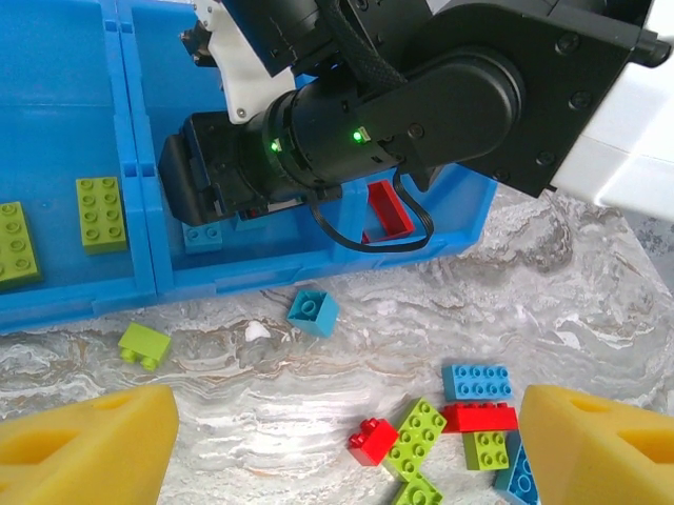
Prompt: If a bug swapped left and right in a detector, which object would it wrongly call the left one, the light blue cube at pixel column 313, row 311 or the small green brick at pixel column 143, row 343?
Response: the light blue cube

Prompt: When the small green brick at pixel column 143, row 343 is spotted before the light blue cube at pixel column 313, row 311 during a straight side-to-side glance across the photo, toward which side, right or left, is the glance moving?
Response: right

